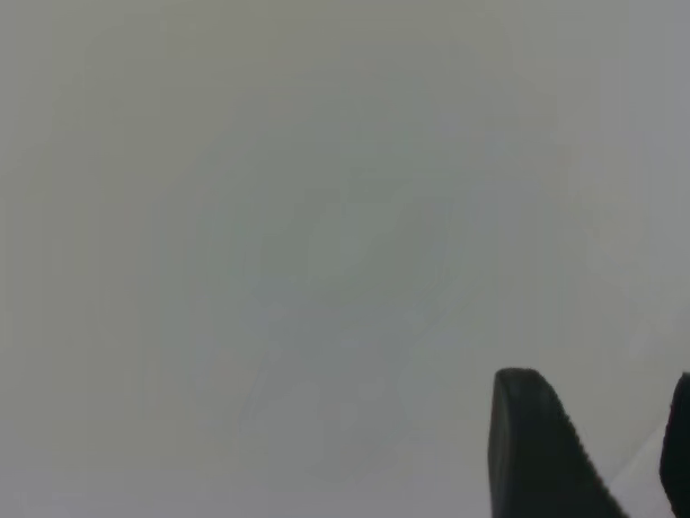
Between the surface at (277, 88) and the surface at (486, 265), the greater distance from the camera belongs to the surface at (486, 265).
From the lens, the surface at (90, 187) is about 13.3 inches away.
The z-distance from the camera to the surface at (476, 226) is 17.1 inches.
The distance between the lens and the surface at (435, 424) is 18.4 inches.
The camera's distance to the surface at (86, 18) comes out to 12.4 inches.
